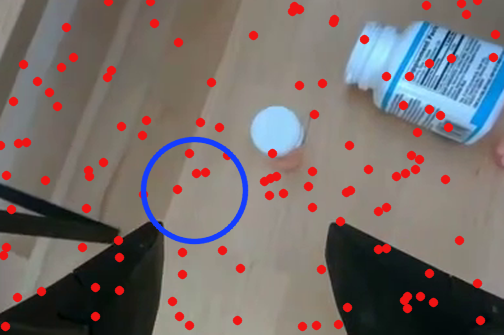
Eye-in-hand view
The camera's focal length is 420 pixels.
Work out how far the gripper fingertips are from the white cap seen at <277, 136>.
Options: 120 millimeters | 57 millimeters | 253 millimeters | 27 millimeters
120 millimeters
